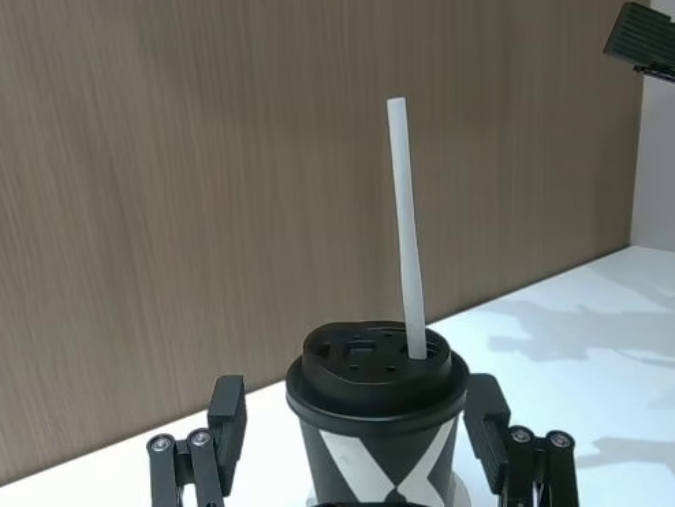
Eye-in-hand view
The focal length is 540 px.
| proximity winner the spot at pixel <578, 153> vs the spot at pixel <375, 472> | the spot at pixel <375, 472> |
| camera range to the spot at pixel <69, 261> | 34.1 cm |
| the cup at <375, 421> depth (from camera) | 22.1 cm |
